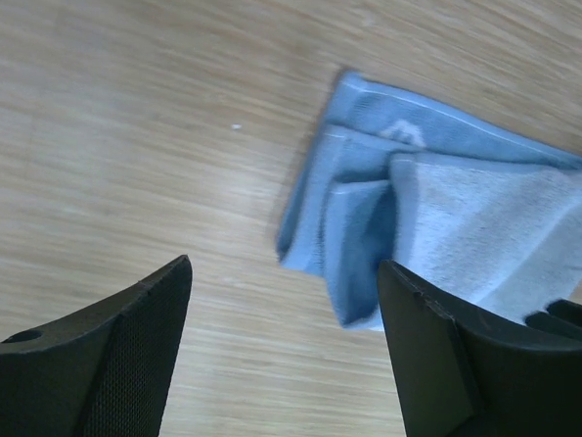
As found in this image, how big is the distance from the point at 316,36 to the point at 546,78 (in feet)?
0.512

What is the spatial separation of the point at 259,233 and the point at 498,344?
0.212 m

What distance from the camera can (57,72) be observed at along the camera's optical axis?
0.209 meters

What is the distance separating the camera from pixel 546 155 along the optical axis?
270mm

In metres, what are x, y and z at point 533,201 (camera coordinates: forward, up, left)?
(0.286, 0.013, -0.184)

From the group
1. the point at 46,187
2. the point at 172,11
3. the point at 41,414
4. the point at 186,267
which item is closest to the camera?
the point at 41,414

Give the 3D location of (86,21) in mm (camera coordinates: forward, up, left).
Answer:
(200, 103, 107)

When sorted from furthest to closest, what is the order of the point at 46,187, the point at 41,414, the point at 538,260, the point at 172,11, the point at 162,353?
the point at 538,260 → the point at 46,187 → the point at 172,11 → the point at 162,353 → the point at 41,414

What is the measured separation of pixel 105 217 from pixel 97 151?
0.043m

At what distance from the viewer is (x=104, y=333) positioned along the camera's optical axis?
0.078 meters

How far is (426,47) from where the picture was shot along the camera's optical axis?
9.02 inches

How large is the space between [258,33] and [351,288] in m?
0.169

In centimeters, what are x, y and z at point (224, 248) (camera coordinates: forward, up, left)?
(27.0, -2.1, 4.7)

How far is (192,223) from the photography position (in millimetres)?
259

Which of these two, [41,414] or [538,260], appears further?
[538,260]

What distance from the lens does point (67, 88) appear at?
213 millimetres

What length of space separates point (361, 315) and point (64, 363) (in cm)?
20.6

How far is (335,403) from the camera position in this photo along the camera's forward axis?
1.174ft

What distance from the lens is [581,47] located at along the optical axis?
9.50 inches

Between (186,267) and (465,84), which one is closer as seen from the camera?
(186,267)

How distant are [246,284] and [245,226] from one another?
4.8cm

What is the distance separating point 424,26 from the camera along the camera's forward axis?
22.4 centimetres

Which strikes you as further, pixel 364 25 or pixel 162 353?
pixel 364 25
